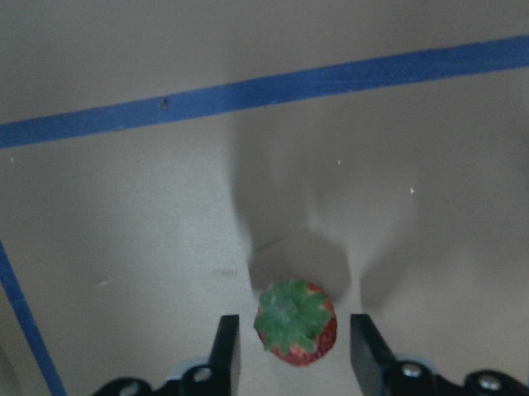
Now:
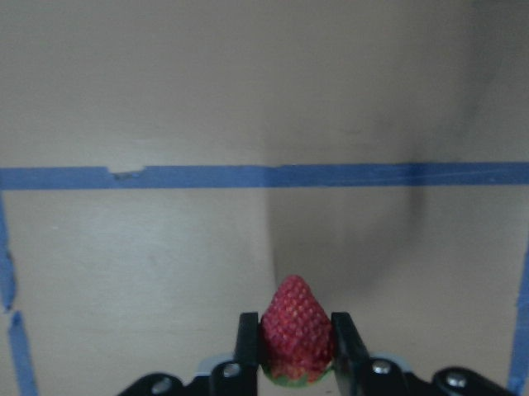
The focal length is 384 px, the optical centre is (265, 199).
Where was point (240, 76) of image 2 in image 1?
out of view
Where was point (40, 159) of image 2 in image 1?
out of view
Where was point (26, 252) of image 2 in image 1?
out of view
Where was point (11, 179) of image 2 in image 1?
out of view
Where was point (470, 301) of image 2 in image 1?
out of view
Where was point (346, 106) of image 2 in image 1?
out of view
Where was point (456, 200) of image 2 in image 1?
out of view
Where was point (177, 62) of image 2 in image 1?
out of view
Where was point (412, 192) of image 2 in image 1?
out of view
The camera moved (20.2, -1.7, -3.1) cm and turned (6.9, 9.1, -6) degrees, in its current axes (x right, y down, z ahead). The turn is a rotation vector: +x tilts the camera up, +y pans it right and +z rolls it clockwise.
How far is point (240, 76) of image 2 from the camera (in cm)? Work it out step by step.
Same point in image 1: out of view, so can't triangulate
Depth ≈ 15.8 cm
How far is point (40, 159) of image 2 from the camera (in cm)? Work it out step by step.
Same point in image 1: out of view, so can't triangulate
Depth ≈ 16.7 cm
